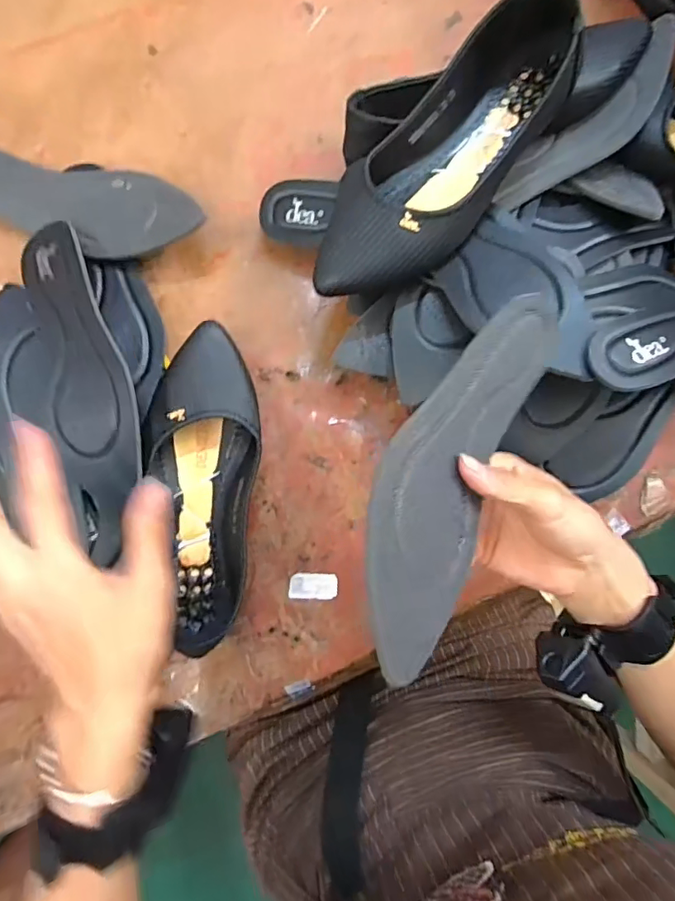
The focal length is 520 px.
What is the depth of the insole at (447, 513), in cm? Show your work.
Edges: (538, 293), (390, 684)
Actual size: about 23.1 cm
Apparent size = sqrt((538 - 390)^2 + (684 - 293)^2) = 418 px
Distance from the camera = focal length * actual size / apparent size = 520 * 23.1 / 418 = 28.7 cm
